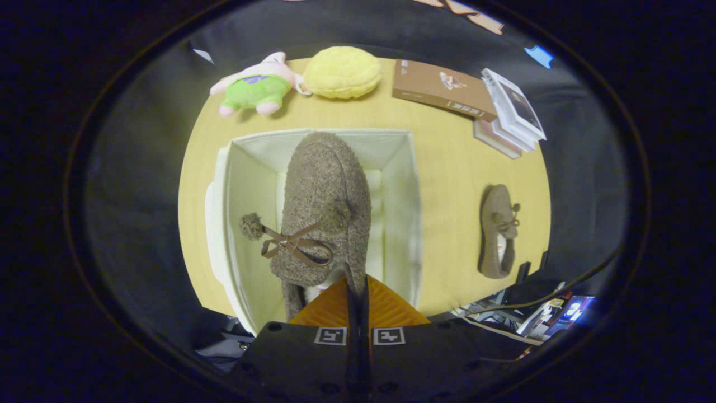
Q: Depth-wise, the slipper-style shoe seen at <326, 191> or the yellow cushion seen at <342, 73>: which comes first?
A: the slipper-style shoe
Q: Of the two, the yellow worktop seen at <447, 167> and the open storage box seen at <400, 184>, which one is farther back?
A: The yellow worktop is more distant.
